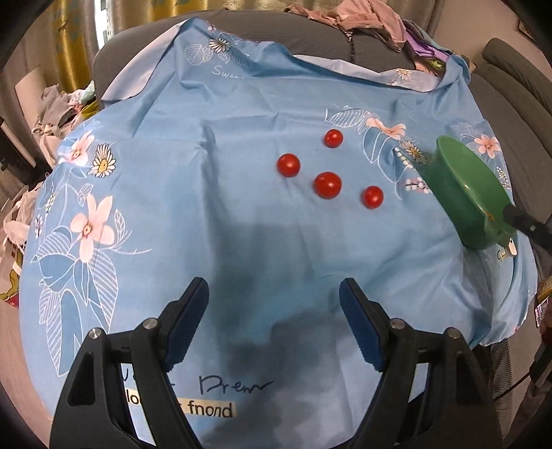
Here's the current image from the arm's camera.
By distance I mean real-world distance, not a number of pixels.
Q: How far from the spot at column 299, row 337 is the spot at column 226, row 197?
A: 159 mm
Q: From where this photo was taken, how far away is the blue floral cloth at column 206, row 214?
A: 182 mm
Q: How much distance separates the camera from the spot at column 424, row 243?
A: 203 mm
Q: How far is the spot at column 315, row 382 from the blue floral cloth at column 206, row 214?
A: 165 mm
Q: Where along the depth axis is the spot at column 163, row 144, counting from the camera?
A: 229 mm
